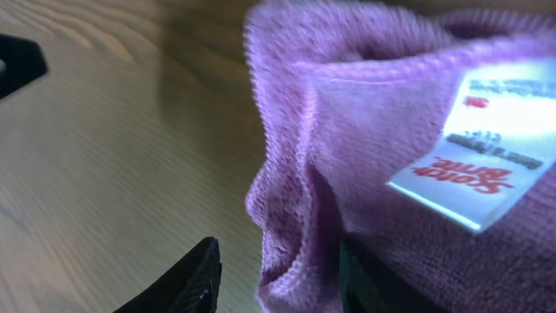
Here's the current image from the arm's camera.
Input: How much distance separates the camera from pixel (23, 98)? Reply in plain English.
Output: The distance between the lens and pixel (23, 98) is 28.8cm.
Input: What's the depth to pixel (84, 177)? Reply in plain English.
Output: The camera is separated from pixel (84, 177) by 22.2cm.
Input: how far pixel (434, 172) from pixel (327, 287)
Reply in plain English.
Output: Taking depth into account, pixel (434, 172) and pixel (327, 287) are 6.0cm apart.
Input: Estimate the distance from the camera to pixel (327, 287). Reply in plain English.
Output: From the viewpoint of this photo, pixel (327, 287) is 11.1cm away.
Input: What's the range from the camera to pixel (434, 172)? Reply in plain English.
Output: Judging by eye, pixel (434, 172) is 9.7cm from the camera.
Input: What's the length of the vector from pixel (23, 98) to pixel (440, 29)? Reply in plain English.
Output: Between pixel (23, 98) and pixel (440, 29), the distance is 37.1cm.
